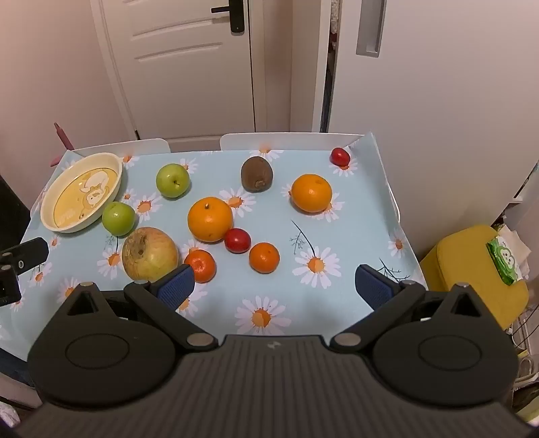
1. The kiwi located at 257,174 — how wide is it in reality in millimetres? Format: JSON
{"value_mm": 49}
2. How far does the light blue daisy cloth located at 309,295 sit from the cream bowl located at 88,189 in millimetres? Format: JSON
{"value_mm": 444}
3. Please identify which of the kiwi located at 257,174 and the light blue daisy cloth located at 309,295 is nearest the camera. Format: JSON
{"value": "light blue daisy cloth"}
